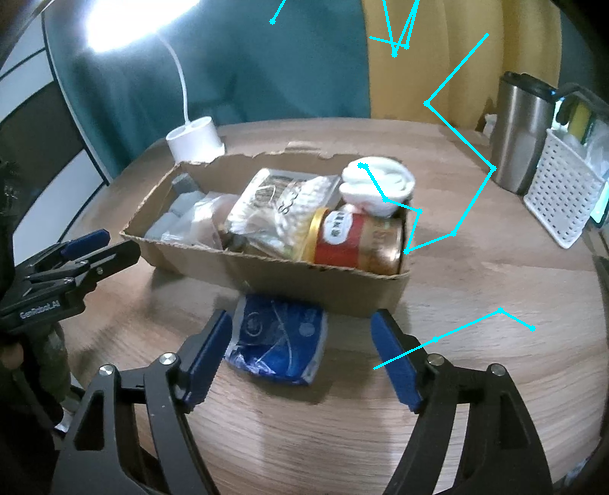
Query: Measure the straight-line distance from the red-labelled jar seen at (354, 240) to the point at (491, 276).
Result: They're about 15.2 centimeters apart.
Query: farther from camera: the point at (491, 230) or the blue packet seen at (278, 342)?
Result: The point at (491, 230) is farther.
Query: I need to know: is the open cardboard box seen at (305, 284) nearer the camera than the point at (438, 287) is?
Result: Yes.
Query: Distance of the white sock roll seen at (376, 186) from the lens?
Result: The camera is 14.8 centimeters from the white sock roll seen at (376, 186).
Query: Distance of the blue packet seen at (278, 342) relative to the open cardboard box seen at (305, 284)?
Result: Best guess: 4.7 centimeters.
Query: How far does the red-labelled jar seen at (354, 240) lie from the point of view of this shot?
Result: Around 14.7 centimeters.
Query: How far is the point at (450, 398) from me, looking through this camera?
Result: Roughly 5.0 centimeters.
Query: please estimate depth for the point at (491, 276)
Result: The camera is 16.7 centimeters from the point at (491, 276).
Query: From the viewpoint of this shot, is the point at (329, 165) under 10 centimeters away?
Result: No.
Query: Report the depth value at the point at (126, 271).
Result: It's about 24.5 centimeters away.
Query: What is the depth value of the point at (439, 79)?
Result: Somewhere near 28.9 centimeters.
